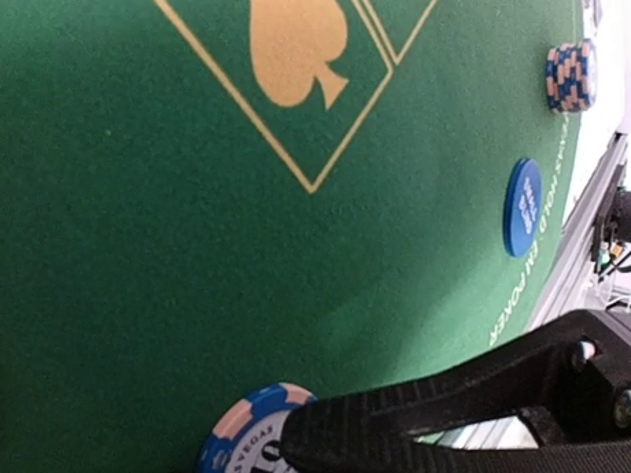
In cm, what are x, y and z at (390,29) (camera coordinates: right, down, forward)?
(2.0, -5.4, 11.4)

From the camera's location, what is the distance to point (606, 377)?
3.21 inches

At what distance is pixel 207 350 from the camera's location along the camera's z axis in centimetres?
8.8

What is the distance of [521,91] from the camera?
0.195 m

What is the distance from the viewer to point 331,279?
0.113m

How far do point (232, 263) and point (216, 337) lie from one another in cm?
1.5

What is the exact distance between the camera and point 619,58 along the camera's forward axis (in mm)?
476

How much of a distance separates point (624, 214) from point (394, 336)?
47.5 cm

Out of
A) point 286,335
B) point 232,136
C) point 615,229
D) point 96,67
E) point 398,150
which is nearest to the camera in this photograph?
point 96,67

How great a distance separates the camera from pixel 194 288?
83 millimetres

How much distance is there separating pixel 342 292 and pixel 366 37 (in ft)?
0.210

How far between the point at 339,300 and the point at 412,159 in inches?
1.82

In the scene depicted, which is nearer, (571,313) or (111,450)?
(111,450)

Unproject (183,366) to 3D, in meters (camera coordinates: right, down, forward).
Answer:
(-0.025, 0.025, 0.084)

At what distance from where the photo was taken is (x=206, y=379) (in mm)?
89

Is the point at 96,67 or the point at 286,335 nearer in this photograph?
the point at 96,67

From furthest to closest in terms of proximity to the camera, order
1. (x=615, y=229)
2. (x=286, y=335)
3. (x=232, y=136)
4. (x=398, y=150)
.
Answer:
(x=615, y=229) → (x=398, y=150) → (x=286, y=335) → (x=232, y=136)

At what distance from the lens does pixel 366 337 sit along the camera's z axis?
130mm

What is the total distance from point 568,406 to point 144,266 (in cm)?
9.7

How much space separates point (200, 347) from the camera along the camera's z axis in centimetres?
8.7

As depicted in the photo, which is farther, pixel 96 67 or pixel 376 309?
pixel 376 309

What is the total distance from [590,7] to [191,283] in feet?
1.290

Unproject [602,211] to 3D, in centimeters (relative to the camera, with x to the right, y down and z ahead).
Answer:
(30.0, -2.8, 42.7)
